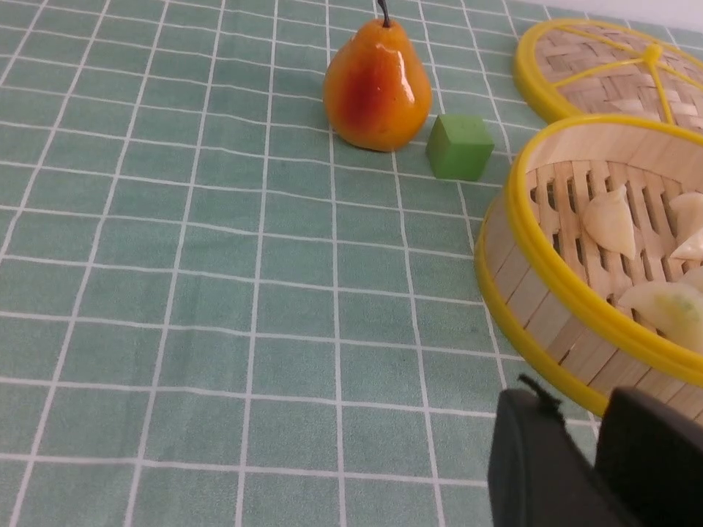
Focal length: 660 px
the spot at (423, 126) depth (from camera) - 53.2 centimetres
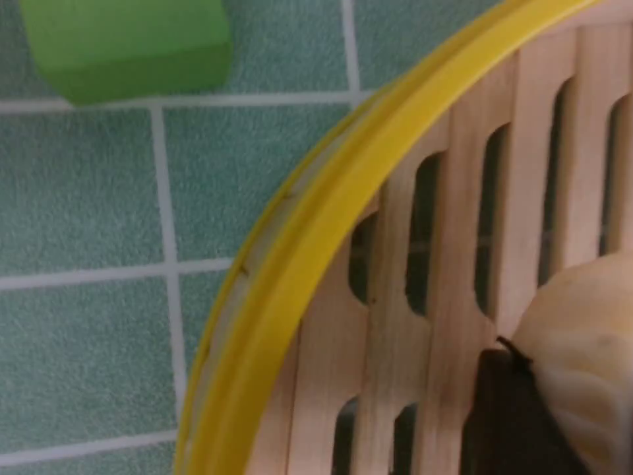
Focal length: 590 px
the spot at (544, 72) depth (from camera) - 13.1 centimetres
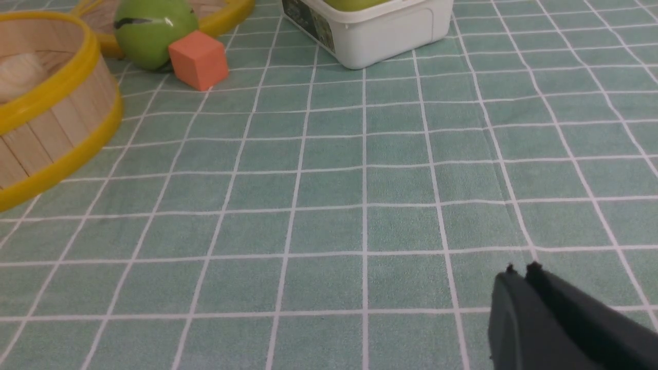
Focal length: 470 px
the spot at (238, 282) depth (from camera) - 26.9 centimetres
